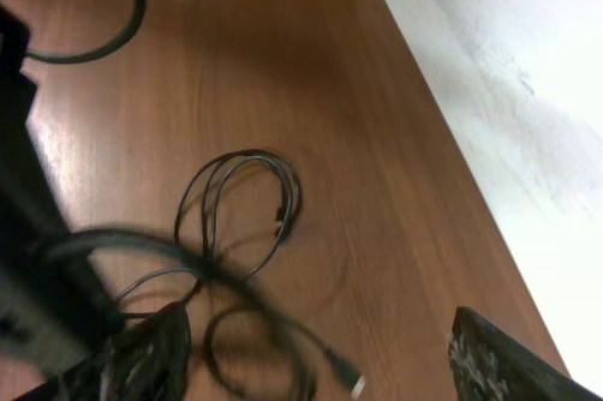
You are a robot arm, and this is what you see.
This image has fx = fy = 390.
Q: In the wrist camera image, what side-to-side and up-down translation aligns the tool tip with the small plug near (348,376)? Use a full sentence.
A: The lateral and vertical move bringing the gripper in line with the small plug near (348,376) is 2.8 cm right and 31.6 cm down.
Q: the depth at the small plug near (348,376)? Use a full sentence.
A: Measured from the camera, the small plug near (348,376) is 44.7 cm away.
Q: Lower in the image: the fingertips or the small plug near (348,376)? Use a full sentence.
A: The small plug near (348,376) is lower in the image.
